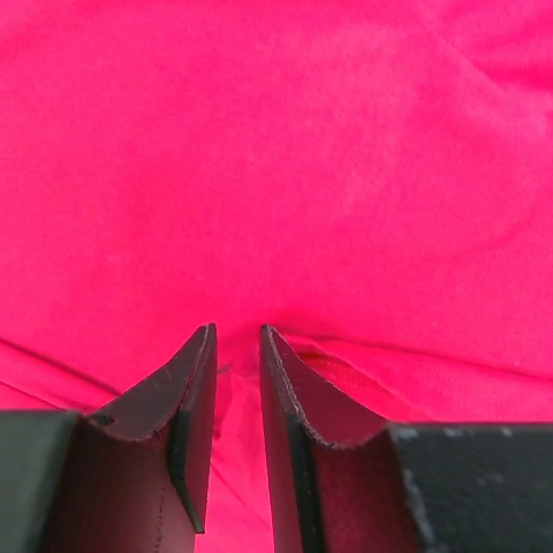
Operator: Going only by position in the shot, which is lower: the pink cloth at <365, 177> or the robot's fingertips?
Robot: The robot's fingertips.
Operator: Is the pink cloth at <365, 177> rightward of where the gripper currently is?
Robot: Yep.
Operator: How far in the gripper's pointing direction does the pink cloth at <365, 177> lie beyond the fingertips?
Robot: 69 millimetres.
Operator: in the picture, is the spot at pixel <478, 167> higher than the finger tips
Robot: Yep.
